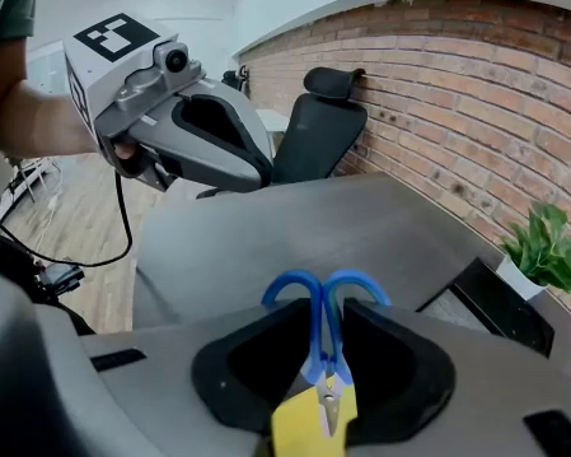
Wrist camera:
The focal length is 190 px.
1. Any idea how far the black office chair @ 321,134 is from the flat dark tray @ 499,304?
~32.4 inches
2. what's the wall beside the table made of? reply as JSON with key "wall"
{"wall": "brick"}
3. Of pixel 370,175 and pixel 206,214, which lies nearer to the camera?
pixel 206,214
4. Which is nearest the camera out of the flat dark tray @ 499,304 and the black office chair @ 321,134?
the flat dark tray
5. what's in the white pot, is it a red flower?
No, a green leafy plant.
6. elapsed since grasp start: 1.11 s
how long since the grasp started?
1.11 s
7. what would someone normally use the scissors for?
They're normally used for cutting things like paper, tape or string.
